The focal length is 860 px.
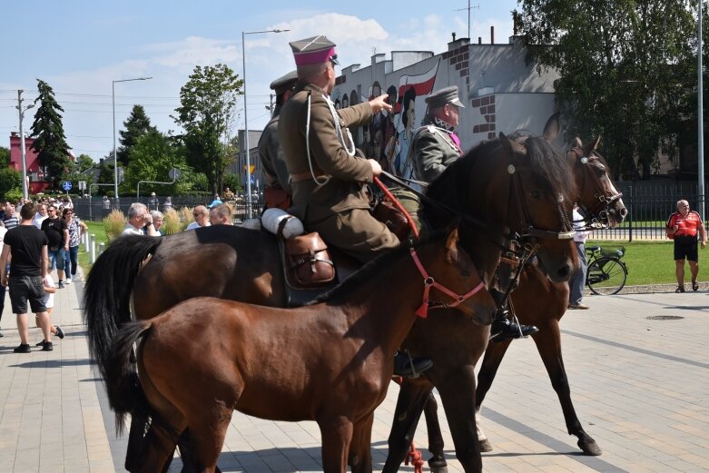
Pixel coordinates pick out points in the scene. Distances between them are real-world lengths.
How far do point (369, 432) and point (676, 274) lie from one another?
15165 mm

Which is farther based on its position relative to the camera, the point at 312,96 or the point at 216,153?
the point at 216,153

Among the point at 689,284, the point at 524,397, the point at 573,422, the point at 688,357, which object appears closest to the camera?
the point at 573,422

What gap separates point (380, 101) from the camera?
568 centimetres

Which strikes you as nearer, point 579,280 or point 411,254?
point 411,254

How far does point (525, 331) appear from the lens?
21.7 feet

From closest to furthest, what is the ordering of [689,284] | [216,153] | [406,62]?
[689,284]
[406,62]
[216,153]

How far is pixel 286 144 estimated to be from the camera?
5.24m

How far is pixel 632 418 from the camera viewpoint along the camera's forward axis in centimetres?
789

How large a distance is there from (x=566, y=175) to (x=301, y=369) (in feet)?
7.82

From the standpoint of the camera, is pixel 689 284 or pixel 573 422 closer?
pixel 573 422

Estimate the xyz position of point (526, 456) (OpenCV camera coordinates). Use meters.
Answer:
(1.36, 1.73, 6.76)

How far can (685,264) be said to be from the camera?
2256cm

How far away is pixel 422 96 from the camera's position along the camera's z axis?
1727 inches

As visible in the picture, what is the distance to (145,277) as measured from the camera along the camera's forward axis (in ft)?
17.3

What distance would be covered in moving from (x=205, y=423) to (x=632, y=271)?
63.1ft

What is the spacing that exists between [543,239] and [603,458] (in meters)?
2.14

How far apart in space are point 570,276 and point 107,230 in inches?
1026

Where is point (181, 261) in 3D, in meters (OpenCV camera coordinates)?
(-1.07, 0.16, 5.27)

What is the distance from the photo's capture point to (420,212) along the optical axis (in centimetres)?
586

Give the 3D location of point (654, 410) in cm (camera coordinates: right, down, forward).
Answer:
(284, 165, 811)

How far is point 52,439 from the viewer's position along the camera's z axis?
7570 mm

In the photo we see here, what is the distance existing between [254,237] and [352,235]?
2.12 feet
